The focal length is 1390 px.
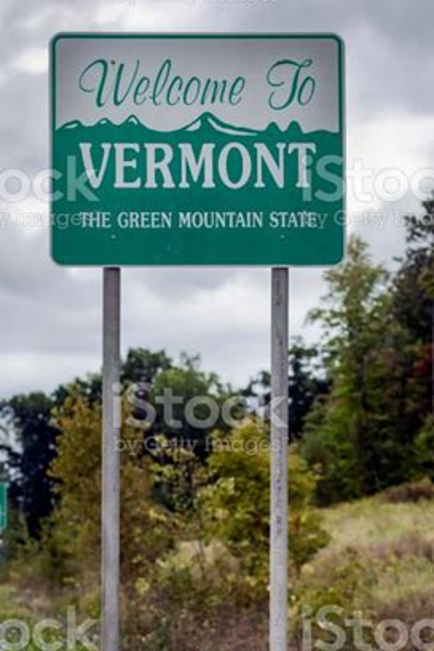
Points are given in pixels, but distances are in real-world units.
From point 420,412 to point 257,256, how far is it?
53.0 m

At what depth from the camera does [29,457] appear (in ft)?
212

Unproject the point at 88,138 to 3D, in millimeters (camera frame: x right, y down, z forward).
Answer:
(-692, -1008, 7536)

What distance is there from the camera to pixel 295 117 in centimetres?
755

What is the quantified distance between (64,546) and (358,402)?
2907 cm

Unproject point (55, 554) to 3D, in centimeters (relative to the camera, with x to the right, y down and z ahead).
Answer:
(-456, 643, 3861)

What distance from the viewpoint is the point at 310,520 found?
828 inches

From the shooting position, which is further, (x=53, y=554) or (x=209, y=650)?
(x=53, y=554)

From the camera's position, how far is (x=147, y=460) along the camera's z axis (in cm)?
2578

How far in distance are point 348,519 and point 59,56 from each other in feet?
99.4

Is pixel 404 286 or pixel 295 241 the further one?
pixel 404 286

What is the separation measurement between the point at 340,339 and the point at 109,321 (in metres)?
56.4

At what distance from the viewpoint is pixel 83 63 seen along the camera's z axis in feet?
24.8

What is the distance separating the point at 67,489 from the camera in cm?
2675

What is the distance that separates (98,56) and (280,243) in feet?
4.63

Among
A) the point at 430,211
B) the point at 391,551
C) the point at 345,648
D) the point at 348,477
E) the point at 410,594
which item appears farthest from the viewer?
the point at 348,477

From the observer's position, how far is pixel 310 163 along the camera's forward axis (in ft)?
24.6

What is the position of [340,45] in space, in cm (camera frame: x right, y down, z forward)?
(67, -151, 761)

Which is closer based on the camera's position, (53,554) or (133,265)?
(133,265)

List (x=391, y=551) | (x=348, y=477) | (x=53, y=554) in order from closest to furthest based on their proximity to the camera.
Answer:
(x=391, y=551)
(x=53, y=554)
(x=348, y=477)

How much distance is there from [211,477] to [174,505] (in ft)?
3.41

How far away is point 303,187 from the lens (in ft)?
24.5

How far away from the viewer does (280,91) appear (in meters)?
7.60
